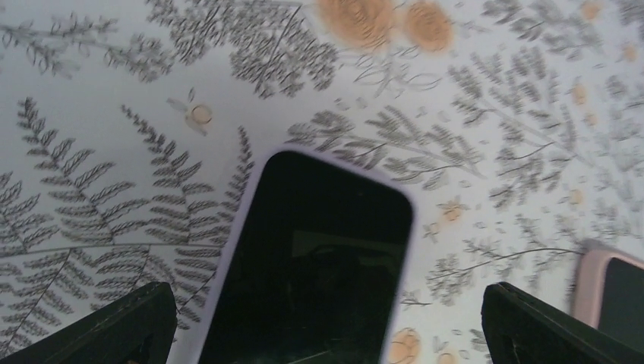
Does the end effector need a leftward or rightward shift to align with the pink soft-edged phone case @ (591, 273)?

Right, as far as I can tell.

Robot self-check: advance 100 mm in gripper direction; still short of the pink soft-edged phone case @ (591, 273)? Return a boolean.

False

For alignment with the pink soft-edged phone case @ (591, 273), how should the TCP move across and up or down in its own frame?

You'd move 153 mm right and 57 mm down.

